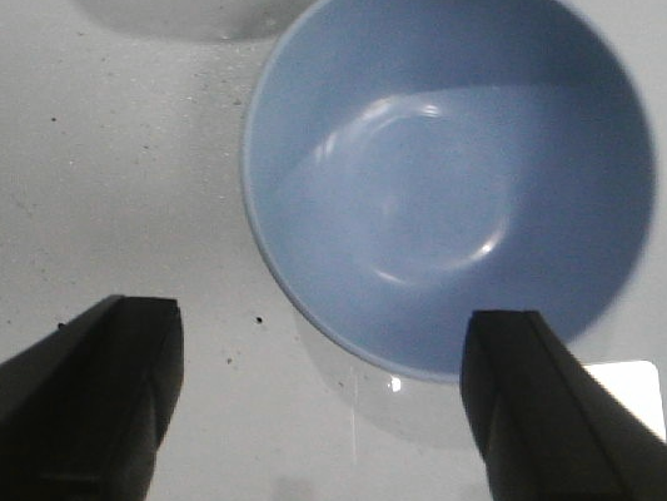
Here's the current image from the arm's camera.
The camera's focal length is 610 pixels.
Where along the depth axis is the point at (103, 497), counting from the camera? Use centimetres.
7.6
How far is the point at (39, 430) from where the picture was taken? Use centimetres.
7.8
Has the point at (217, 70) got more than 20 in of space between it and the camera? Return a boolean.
false
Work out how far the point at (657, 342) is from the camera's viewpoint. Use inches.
10.2
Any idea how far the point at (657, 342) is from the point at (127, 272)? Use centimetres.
22.0
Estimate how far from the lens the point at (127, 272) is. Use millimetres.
255
